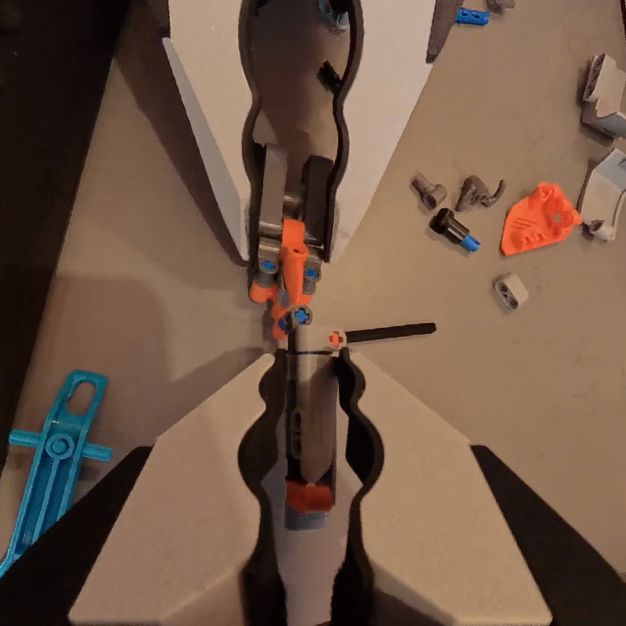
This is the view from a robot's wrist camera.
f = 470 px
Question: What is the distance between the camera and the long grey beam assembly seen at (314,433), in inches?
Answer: 5.4in

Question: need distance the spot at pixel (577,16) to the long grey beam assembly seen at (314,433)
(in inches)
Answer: 11.4in

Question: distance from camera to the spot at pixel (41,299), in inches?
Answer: 6.0in

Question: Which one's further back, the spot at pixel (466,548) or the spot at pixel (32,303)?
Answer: the spot at pixel (32,303)

